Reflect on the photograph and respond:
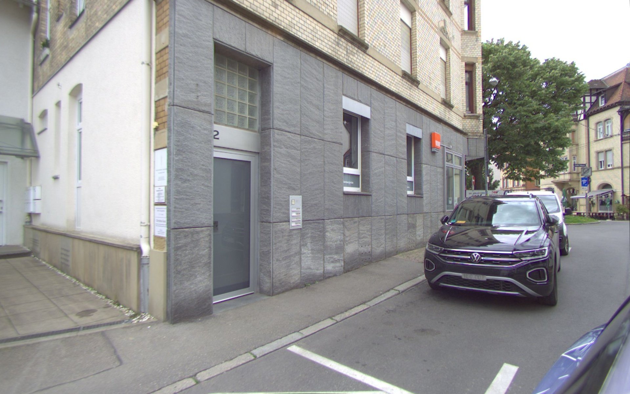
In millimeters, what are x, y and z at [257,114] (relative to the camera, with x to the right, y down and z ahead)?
(-878, -1242, 5352)

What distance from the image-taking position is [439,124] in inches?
426

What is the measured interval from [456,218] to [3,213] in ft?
37.2

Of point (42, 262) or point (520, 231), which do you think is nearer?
point (520, 231)

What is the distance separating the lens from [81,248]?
5.71m

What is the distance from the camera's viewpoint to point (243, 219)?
5.21 m

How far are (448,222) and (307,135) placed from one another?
299 centimetres

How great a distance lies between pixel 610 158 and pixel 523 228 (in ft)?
137

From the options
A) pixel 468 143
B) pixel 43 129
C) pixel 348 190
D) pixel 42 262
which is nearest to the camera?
pixel 348 190

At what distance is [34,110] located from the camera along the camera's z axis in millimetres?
9099

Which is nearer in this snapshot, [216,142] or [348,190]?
[216,142]

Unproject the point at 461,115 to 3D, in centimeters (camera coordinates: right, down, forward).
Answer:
(604, -300, 1301)

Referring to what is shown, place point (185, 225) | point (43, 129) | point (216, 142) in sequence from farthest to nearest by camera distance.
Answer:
point (43, 129)
point (216, 142)
point (185, 225)

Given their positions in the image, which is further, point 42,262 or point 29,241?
point 29,241

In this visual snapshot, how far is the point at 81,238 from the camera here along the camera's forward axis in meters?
5.70

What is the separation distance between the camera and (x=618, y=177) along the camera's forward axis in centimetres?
3407

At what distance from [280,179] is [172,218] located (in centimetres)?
183

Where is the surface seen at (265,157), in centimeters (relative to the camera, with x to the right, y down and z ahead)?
(-73, -56, 526)

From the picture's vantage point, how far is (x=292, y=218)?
5378mm

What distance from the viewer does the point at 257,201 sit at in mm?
5301

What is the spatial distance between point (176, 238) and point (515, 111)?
22.1 metres

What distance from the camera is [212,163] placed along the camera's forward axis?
4626mm

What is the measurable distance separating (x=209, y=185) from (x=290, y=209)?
138 cm
